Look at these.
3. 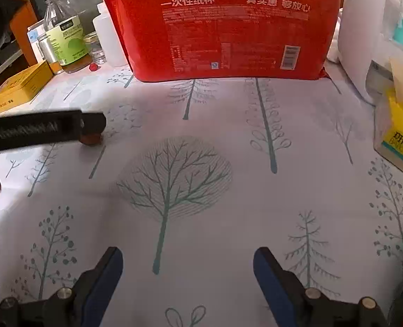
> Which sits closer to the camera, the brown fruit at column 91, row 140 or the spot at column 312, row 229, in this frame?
the spot at column 312, row 229
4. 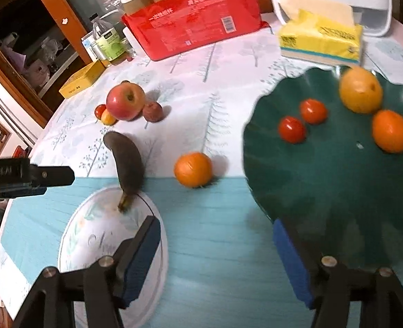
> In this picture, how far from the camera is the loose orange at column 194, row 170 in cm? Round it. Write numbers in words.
twenty centimetres
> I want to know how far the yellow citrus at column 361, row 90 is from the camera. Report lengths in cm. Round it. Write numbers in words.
seventeen centimetres
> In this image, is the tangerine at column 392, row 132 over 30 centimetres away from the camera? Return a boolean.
false
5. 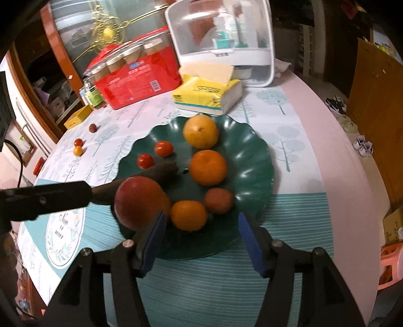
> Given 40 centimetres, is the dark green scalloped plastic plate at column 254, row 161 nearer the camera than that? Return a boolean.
true
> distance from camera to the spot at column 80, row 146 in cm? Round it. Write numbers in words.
thirty-six centimetres
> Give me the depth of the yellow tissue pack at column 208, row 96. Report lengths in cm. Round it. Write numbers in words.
twenty-seven centimetres
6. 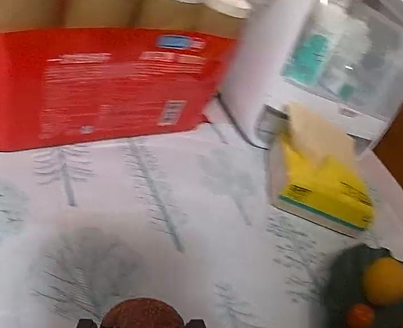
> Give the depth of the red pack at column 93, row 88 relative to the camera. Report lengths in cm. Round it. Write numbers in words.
thirty-two centimetres
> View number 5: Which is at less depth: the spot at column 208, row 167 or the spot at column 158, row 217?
the spot at column 158, row 217
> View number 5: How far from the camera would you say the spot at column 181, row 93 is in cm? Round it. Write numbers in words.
thirty-one centimetres
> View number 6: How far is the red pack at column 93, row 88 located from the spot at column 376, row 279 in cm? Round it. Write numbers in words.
thirty-five centimetres
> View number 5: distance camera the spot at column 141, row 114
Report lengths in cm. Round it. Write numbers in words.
forty centimetres
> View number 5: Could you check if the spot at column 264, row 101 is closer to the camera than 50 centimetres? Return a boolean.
true
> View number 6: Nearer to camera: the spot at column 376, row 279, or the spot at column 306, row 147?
the spot at column 376, row 279
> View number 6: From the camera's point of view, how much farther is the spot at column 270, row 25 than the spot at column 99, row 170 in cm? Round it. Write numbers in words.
five centimetres
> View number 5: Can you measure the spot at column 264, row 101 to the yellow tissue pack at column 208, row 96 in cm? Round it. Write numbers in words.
fourteen centimetres
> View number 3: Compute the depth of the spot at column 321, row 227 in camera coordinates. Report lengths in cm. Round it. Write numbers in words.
fifteen centimetres
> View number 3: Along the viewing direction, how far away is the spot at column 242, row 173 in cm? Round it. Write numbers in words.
eighteen centimetres
